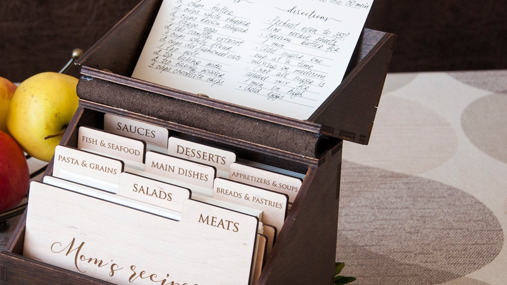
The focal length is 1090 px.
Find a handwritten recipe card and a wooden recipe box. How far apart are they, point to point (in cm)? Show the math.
Handwritten recipe card: pixel (254, 31), depth ≈ 81.8 cm
Wooden recipe box: pixel (285, 273), depth ≈ 72.7 cm
Gap across the image ≈ 17.5 cm
Depth gap = 81.8 - 72.7 = 9.1 cm
Total distance = √(gap across the image² + depth gap²) = √(17.5² + 9.1²) = 19.7 cm
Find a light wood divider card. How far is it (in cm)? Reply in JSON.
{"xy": [145, 246], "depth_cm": 73.5}
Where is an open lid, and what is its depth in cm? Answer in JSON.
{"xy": [224, 114], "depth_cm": 74.6}
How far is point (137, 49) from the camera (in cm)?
84.8
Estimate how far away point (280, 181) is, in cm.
73.7
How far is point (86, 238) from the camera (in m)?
0.75
